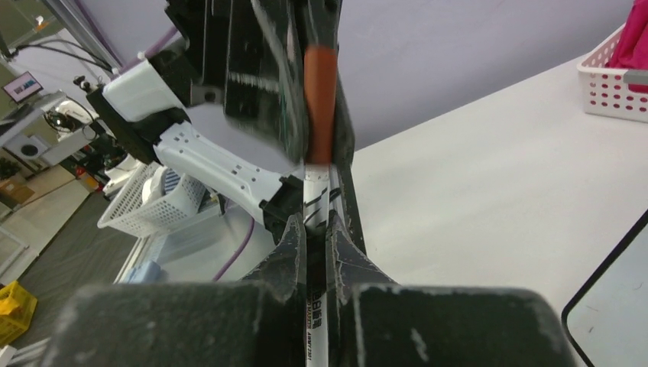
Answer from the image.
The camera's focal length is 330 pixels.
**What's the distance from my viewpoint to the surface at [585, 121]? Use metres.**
0.496 metres

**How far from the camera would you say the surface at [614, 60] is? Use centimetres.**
48.3 centimetres

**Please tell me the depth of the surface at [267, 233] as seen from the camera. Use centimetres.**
65.3 centimetres

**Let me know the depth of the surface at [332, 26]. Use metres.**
0.136 metres

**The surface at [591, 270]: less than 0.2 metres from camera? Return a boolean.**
false

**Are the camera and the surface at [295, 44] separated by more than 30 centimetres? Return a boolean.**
false

